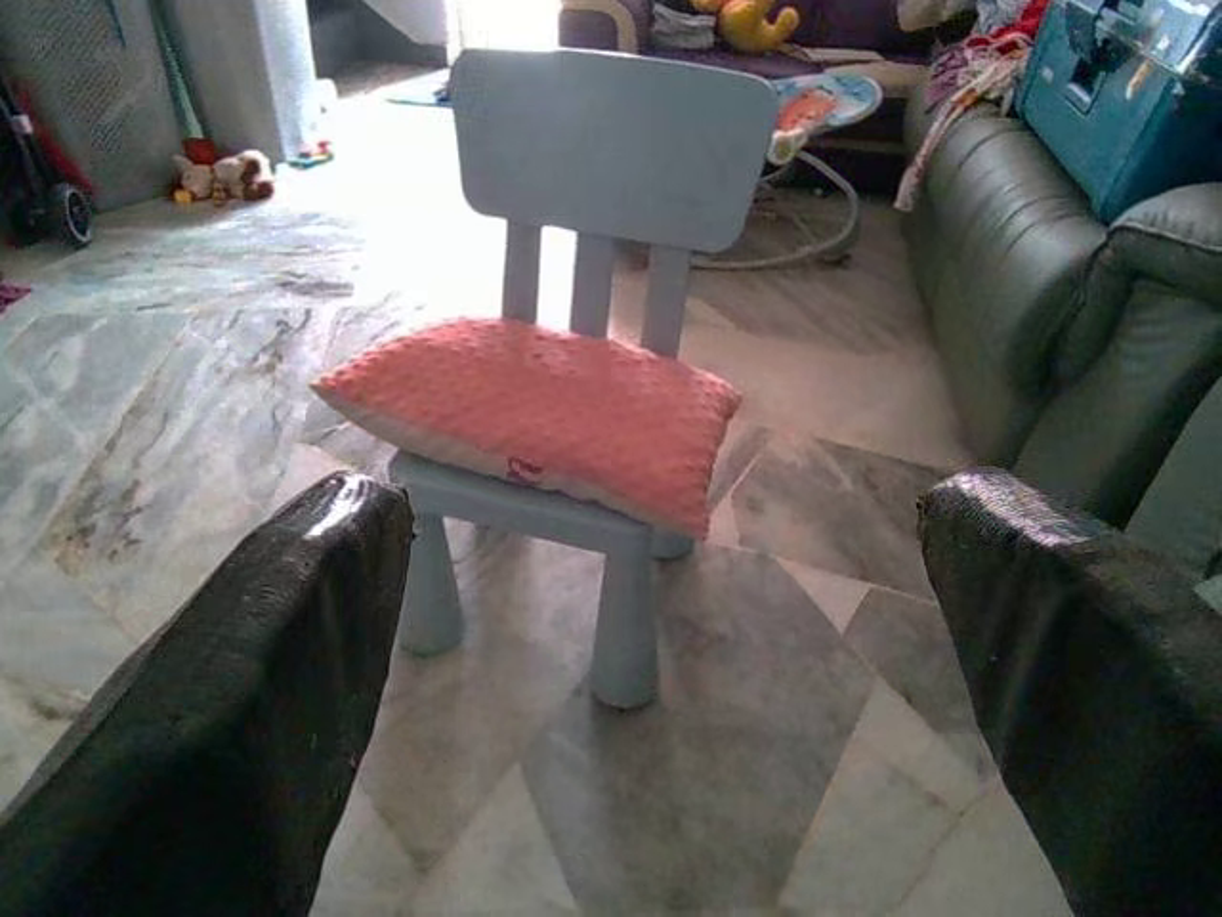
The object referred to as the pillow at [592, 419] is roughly 39.6 cm long.
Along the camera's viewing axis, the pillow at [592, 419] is 78.5 cm out.
